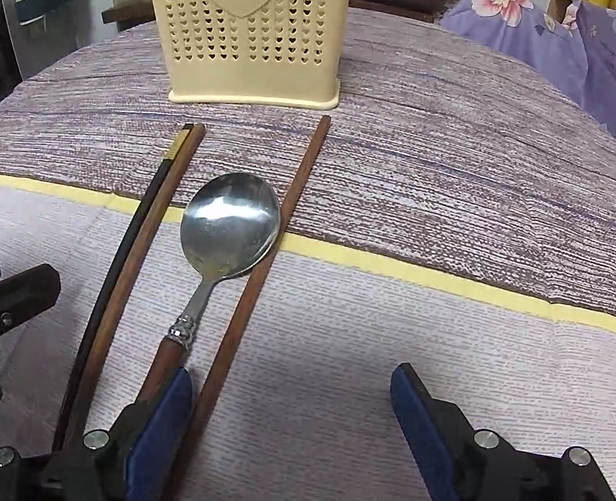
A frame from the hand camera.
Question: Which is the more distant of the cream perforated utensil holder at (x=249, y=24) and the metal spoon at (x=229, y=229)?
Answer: It would be the cream perforated utensil holder.

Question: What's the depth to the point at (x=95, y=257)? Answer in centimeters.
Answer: About 15.1 centimeters from the camera.

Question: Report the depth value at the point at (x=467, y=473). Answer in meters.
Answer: 0.064 meters from the camera.

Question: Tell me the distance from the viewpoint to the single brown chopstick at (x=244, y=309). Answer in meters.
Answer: About 0.137 meters from the camera.

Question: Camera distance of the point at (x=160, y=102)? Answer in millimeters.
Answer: I'd say 248 millimeters.

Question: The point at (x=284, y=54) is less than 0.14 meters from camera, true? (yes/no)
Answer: No

